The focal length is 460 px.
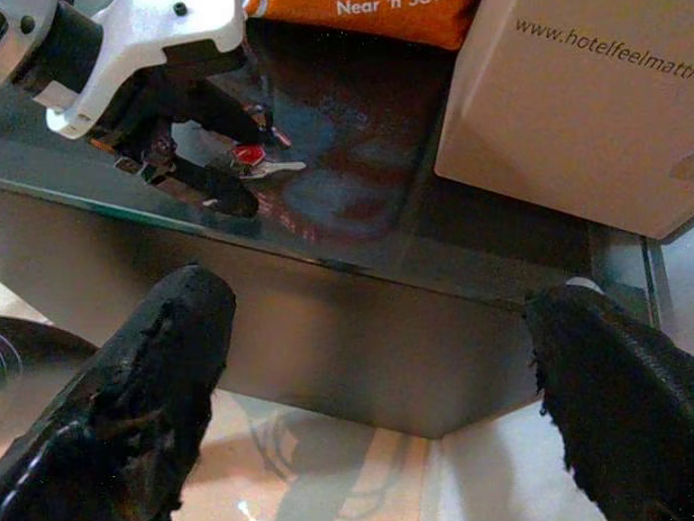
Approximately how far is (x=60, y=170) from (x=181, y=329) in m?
0.301

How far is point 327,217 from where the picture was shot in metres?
0.316

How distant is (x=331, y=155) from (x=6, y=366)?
10.72 inches

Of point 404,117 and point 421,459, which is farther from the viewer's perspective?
point 421,459

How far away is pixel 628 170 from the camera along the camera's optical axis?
29.9 centimetres

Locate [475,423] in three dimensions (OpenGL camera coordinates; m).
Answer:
(0.173, -0.221, -0.613)

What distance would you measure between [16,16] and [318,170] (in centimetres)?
19.1

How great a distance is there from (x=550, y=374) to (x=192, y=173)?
25.1 cm

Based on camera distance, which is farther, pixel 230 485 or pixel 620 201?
pixel 230 485

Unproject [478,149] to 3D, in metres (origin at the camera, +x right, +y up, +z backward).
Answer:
(0.094, 0.079, -0.322)

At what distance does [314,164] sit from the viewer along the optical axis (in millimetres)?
338

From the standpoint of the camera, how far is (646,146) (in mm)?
280

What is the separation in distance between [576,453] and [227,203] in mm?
259

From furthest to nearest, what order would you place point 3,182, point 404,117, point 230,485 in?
1. point 230,485
2. point 404,117
3. point 3,182

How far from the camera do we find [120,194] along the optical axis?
1.010ft

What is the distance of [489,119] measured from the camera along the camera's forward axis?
0.298 meters

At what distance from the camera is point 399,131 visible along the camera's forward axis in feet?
1.180

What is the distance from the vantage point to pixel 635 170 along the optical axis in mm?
298

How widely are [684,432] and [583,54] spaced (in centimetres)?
24.4

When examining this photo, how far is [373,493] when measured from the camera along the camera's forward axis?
0.724 metres

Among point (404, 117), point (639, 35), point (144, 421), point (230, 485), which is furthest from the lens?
point (230, 485)

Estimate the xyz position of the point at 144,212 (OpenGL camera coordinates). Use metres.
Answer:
(-0.138, 0.033, -0.307)

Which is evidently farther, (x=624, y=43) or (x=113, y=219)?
(x=113, y=219)
